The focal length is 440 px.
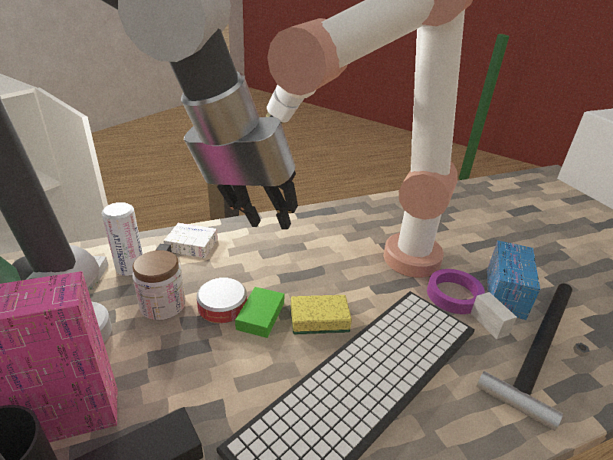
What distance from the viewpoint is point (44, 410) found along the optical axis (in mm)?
523

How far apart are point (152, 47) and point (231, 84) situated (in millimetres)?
75

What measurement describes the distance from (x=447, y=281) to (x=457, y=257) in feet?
0.307

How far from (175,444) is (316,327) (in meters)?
0.277

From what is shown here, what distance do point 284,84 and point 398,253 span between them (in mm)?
412

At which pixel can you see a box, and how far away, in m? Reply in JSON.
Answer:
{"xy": [513, 277], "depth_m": 0.762}

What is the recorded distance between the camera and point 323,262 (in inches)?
35.11

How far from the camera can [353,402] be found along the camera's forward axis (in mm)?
606

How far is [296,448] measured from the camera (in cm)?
54.9

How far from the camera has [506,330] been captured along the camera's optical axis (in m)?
0.738

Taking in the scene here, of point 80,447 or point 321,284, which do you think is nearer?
point 80,447

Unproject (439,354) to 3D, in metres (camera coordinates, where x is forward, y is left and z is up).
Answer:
(0.685, -0.207, -0.194)

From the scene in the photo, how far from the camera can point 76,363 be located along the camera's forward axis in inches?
19.70

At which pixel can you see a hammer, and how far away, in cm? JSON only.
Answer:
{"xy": [532, 368], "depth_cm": 66.1}

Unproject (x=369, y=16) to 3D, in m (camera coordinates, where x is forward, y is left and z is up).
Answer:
(0.611, -0.088, 0.297)

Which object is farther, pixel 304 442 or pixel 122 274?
pixel 122 274

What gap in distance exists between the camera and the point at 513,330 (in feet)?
2.492

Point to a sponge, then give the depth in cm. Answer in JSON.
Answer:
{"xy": [320, 314], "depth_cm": 72.6}

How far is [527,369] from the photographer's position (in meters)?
0.661

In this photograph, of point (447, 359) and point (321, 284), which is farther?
point (321, 284)
